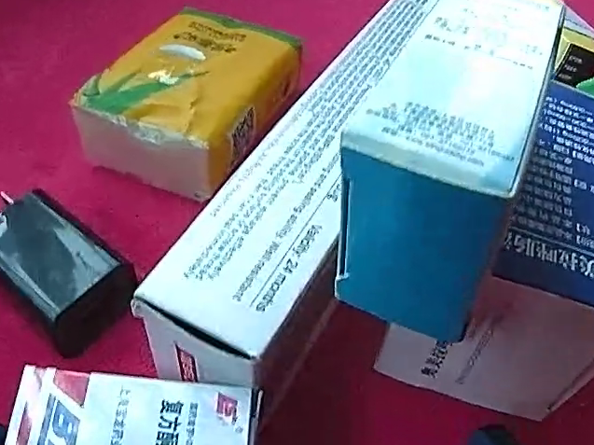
A puck slides from the black plug adapter located at (50, 271) horizontally toward the left border of the image. Will it go over the image's central vertical line? -> No.
To switch this shot from landscape to portrait, suppose you rotate it a quarter turn to the left, counterclockwise. Would the yellow tissue pack located at (188, 99) then sit above or below the black plug adapter located at (50, 271)? -> Above.
If the image were cropped to keep only x >= width / 2, would the yellow tissue pack located at (188, 99) be cut out? -> Yes.
The blue-topped box located at (449, 164) would fall on which page of a book spread, right or left, if the image is printed as-is? -> Right.
If I flick the blue-topped box located at (449, 164) sideways toward whichever left-or-right border of the image is closest, does it go left or right? -> Right.
